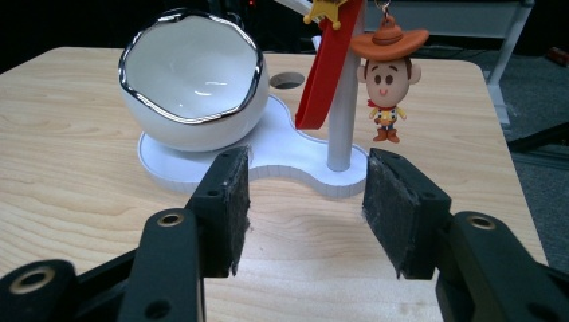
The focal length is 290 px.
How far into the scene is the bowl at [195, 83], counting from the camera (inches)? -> 12.6 inches.
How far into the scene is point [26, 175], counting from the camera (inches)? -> 12.6 inches.
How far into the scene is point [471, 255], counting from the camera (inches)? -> 2.3 inches.
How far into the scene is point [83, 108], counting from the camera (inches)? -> 16.4 inches.
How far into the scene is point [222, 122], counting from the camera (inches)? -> 9.5 inches.
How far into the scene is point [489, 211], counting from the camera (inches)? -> 9.0 inches.
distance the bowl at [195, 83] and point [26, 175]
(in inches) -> 8.4 inches.
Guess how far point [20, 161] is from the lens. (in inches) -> 13.4 inches.
